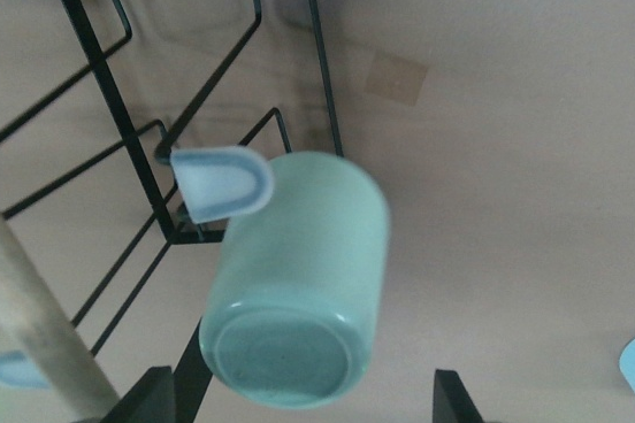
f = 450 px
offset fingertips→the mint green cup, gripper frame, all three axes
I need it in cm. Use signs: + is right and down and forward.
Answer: 0, -4, -1
